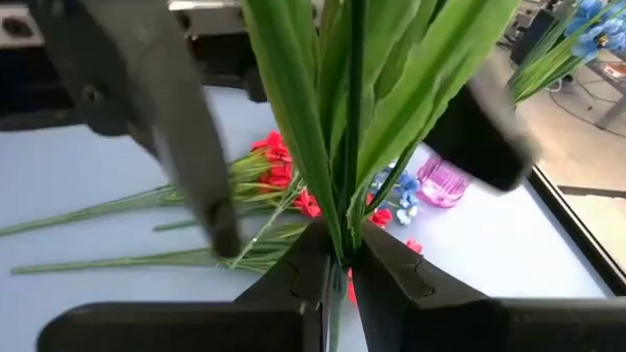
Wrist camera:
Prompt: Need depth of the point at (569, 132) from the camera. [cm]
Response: About 268.3 cm from the camera.

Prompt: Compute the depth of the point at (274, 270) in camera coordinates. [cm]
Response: I'd say 6.9 cm.

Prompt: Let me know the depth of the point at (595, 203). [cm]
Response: 206.9 cm.

